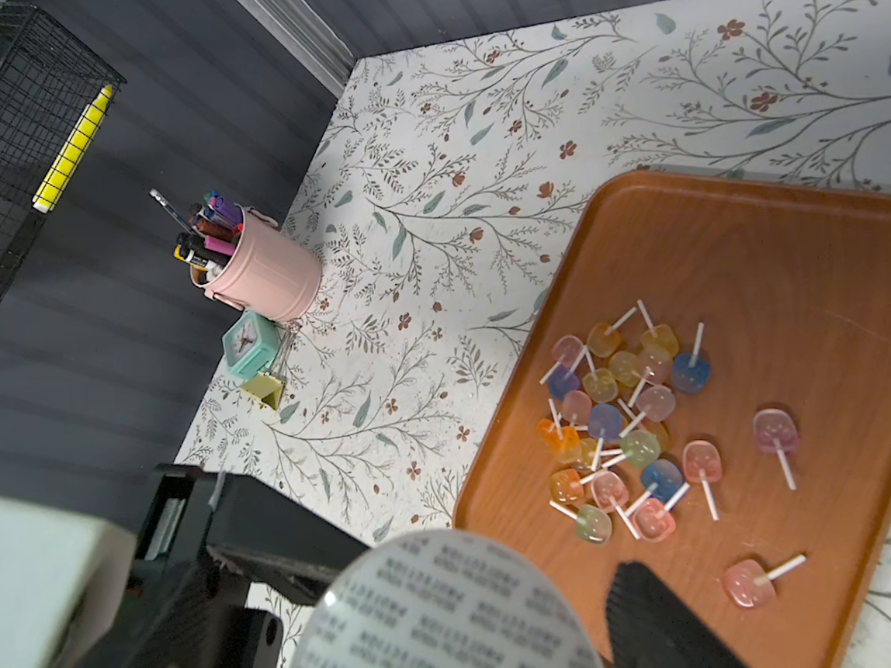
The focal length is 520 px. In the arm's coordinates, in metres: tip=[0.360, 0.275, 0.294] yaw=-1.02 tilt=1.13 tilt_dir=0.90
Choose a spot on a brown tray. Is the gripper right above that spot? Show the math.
Brown tray: at (822, 281)
Going straight down, the gripper lands at: (417, 594)
Gap right in the picture ~ 0.107 m
Gap up in the picture ~ 0.164 m
Picture right, in the arm's axes = (cos(yaw), sin(yaw)) = (cos(-1.02), sin(-1.02)) = (0.523, -0.852)
Picture up, in the arm's axes = (-sin(yaw), cos(yaw)) = (0.852, 0.523)
Move = gap right * picture right + gap up * picture up = 0.107 * (0.523, -0.852) + 0.164 * (0.852, 0.523) = (0.196, -0.005) m
Goal = tip + move = (0.360, 0.275) + (0.196, -0.005) = (0.556, 0.270) m
Length of the move = sqrt(0.196**2 + (-0.005)**2) = 0.196 m
Lined up (within 0.02 m)? 0.196 >= 0.02, so no
